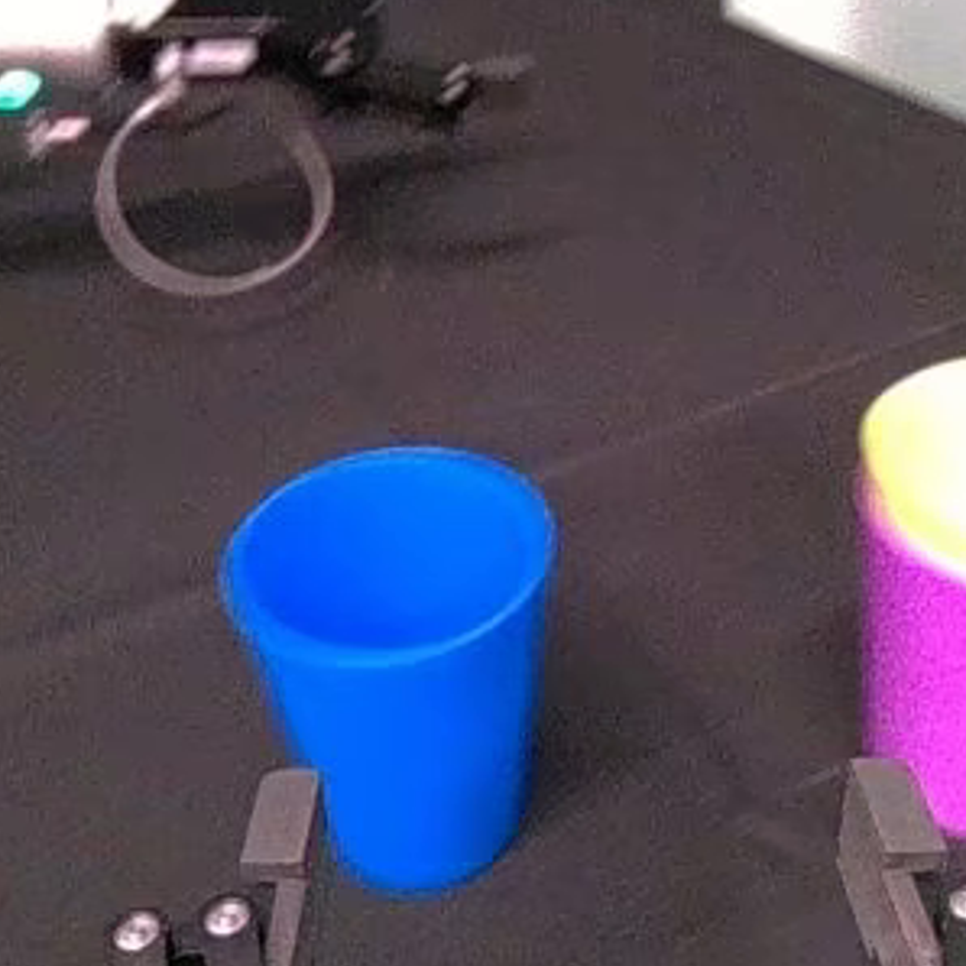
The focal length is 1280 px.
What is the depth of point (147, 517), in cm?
39.7
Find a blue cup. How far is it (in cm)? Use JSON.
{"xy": [393, 656], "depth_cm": 22.7}
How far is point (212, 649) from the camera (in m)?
0.347
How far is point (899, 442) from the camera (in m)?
0.262
